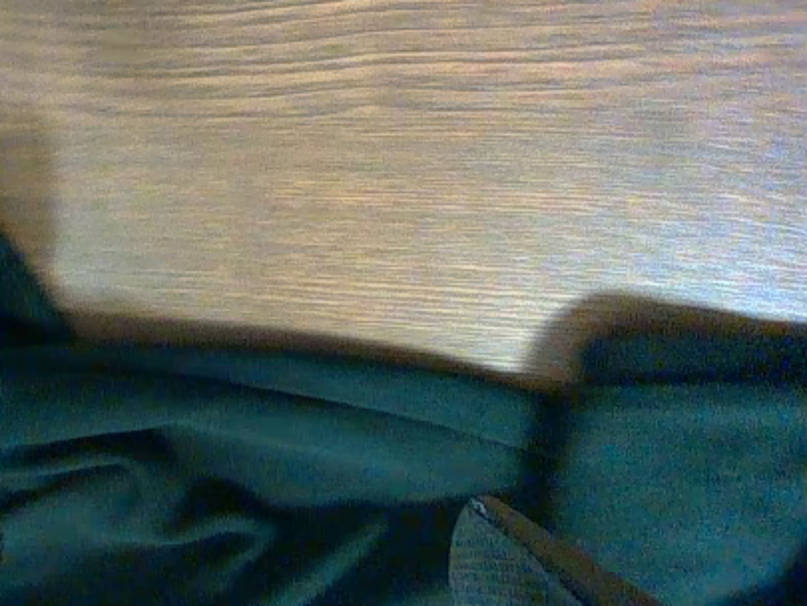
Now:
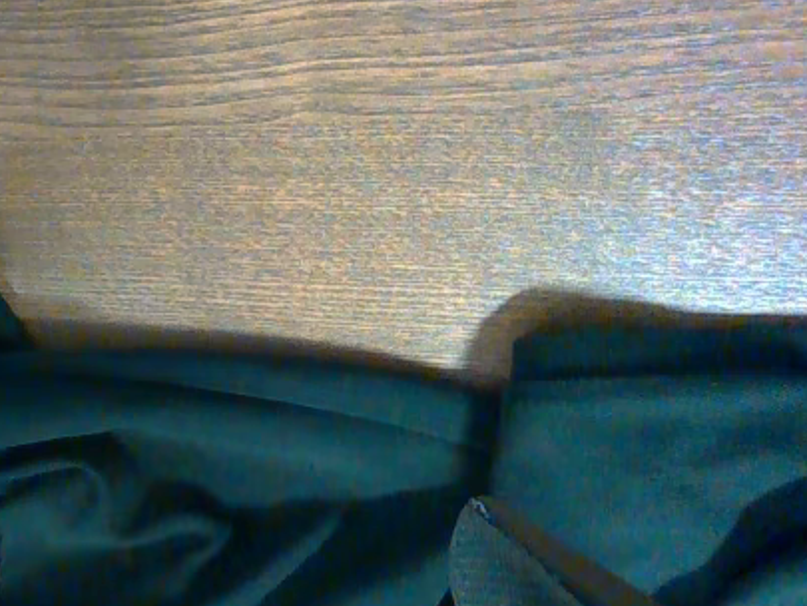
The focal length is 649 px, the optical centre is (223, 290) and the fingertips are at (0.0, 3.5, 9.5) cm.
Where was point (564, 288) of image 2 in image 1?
[633, 292]
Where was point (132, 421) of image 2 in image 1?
[178, 418]
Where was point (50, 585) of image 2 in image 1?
[84, 582]
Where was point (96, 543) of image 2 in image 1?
[135, 541]
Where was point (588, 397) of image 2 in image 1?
[656, 405]
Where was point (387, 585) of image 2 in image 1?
[433, 591]
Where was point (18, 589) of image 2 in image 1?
[52, 586]
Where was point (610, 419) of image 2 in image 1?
[679, 428]
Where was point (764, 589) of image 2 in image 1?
out of view
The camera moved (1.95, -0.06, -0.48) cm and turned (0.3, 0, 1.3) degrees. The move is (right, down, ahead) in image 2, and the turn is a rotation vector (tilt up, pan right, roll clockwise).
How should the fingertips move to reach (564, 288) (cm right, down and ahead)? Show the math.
Same point in image 1: (633, 292)
Lens distortion: small
Corrected for the turn = (633, 292) rotated by (-0.3, 0, -1.3) degrees = (633, 286)
Disparity in x = 633 − 564 = 69 px
Pixels from centre = 633 − 223 = 410 px
Depth = (focal length × move right − pixels from centre × move ahead) / disparity = (649 × 1.95 − 410 × (-0.48)) / 69 = (1265.55 − (-196.8)) / 69 = 1462.35 / 69 = 21.2 cm
Right of the camera = (x − centre x) × depth / focal length = (564 − 223) × 21.2 / 649 = 11.1 cm
Down from the camera = (y − centre y) × depth / focal length = (288 − 290) × 21.2 / 649 = -0.1 cm
Offset = (right, down, depth) − fingertips = (11.1, -0.1, 21.2) − (0.0, 3.5, 9.5) = (11.1, -3.6, 11.7) cm
Between the fingers? no
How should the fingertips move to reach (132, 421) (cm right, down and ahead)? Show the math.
Same point in image 1: (178, 418)
Lens distortion: small
Corrected for the turn = (178, 418) rotated by (-0.3, 0, -1.3) degrees = (181, 423)
Disparity in x = 181 − 132 = 49 px
Pixels from centre = 181 − 223 = -42 px
Depth = (focal length × move right − pixels from centre × move ahead) / disparity = (649 × 1.95 − (-42) × (-0.48)) / 49 = (1265.55 − 20.16) / 49 = 1245.39 / 49 = 25.4 cm
Right of the camera = (x − centre x) × depth / focal length = (132 − 223) × 25.4 / 649 = -3.6 cm
Down from the camera = (y − centre y) × depth / focal length = (421 − 290) × 25.4 / 649 = 5.1 cm
Offset = (right, down, depth) − fingertips = (-3.6, 5.1, 25.4) − (0.0, 3.5, 9.5) = (-3.6, 1.6, 15.9) cm
Between the fingers? no
